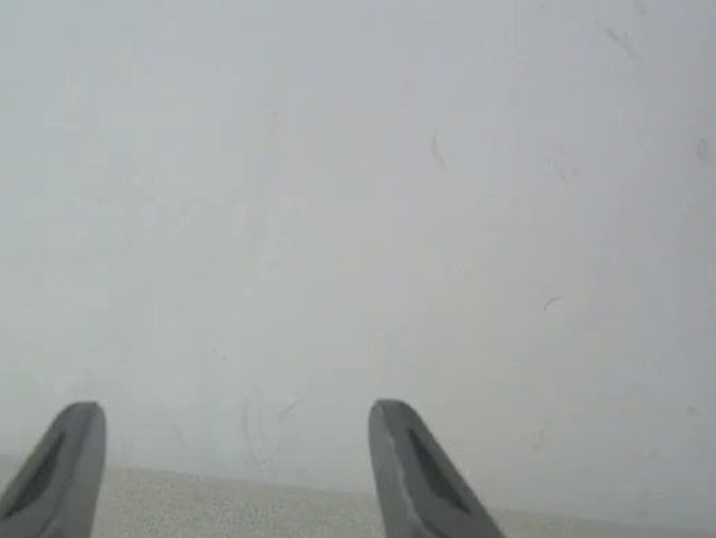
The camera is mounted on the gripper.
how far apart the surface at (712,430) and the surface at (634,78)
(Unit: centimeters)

Around 32.4 cm.

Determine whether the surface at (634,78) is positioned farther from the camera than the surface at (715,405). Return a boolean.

False

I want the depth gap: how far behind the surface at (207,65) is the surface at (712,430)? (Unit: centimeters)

Around 13.6 cm.

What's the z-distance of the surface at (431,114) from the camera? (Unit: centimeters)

Around 54.1 cm.

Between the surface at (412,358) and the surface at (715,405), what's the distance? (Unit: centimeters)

Around 27.5 cm.

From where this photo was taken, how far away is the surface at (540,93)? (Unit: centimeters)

Around 54.5 cm.

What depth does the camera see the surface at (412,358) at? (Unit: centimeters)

Around 60.1 cm.

